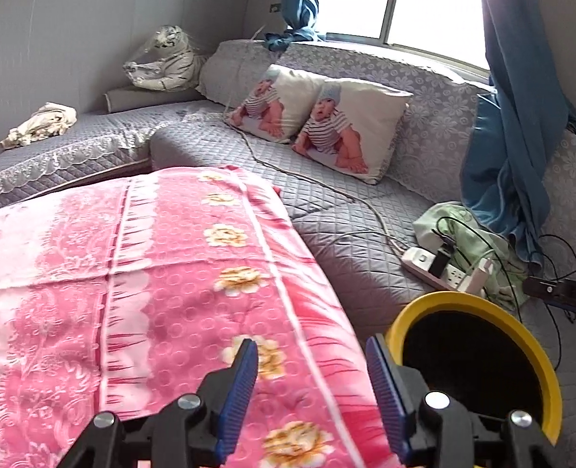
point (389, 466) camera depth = 6.2 inches
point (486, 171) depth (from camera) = 28.6 inches
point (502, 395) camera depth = 11.9 inches
